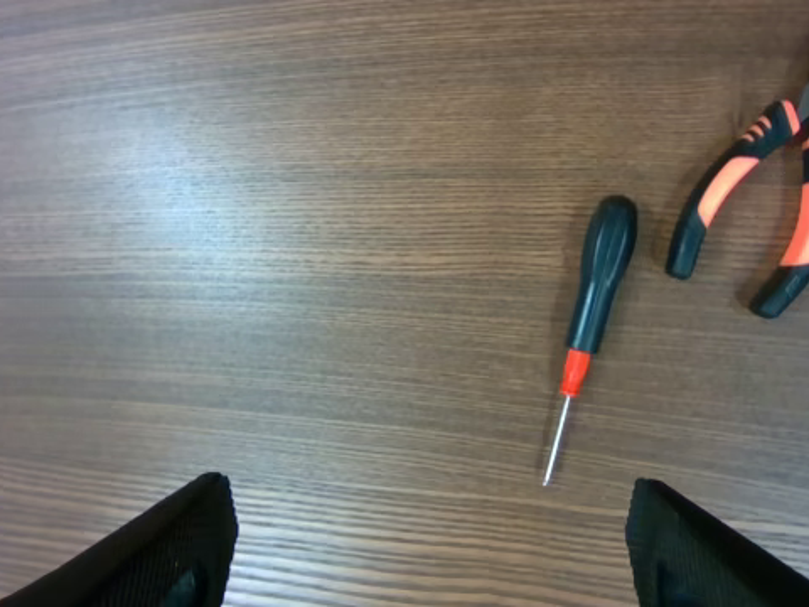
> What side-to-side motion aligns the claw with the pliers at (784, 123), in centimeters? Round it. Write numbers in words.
right sixteen centimetres
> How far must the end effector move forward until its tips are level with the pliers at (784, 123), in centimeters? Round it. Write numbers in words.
eighteen centimetres
